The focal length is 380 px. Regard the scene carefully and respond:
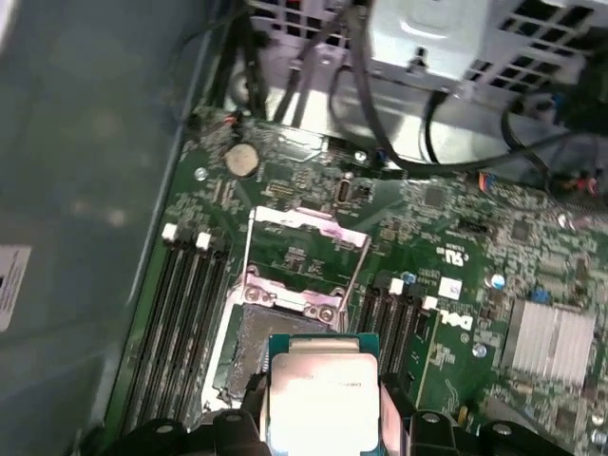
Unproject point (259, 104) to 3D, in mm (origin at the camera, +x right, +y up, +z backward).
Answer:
(-29, 87, -255)

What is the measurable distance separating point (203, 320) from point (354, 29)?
7.11 inches

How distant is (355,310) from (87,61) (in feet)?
0.610

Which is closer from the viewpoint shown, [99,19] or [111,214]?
[99,19]

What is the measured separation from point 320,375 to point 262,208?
0.118 m

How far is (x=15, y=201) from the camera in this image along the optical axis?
0.397 feet

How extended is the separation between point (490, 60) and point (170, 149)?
0.203m

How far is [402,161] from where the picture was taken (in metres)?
0.223

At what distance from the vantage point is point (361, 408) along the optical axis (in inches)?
5.86

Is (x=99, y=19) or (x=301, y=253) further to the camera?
(x=301, y=253)

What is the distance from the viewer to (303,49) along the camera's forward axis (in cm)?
25.7

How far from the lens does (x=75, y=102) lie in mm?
138

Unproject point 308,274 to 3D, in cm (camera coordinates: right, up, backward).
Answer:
(0.3, -2.6, -23.6)

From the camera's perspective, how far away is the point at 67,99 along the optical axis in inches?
5.26

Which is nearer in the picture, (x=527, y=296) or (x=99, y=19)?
(x=99, y=19)

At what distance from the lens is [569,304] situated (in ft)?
0.771

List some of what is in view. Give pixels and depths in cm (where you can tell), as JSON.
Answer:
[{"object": "socket", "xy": [271, 332]}, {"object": "cpu", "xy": [323, 404], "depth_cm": 14.8}, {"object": "metal load plate", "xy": [306, 249], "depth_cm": 23.8}, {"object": "finned heatsink", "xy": [551, 345], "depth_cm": 22.4}]

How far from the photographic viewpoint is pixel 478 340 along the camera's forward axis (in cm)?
23.4
